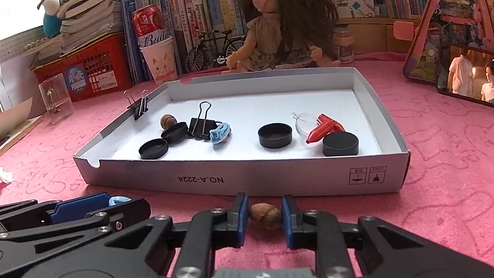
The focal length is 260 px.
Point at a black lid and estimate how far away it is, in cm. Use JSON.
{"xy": [339, 143], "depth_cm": 22.1}
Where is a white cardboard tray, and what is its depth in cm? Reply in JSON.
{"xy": [249, 101], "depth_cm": 35.7}
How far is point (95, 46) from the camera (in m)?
0.52
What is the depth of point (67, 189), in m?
0.22
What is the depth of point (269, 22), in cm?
45.6
